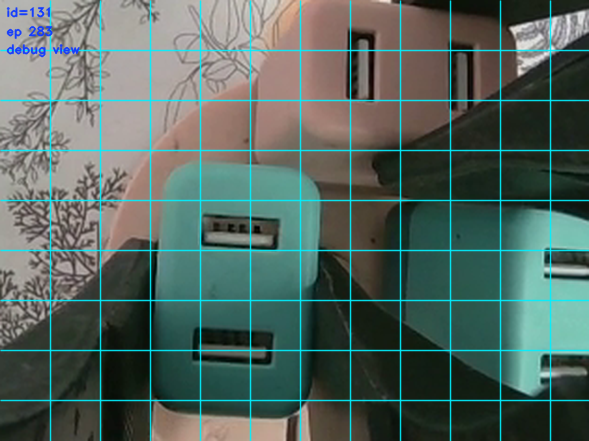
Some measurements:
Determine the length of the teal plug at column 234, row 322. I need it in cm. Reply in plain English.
My estimate is 4.0 cm.

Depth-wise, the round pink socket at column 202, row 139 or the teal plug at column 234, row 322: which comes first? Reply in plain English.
It's the teal plug.

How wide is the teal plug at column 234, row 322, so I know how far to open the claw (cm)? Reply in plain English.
Somewhere near 2.5 cm.

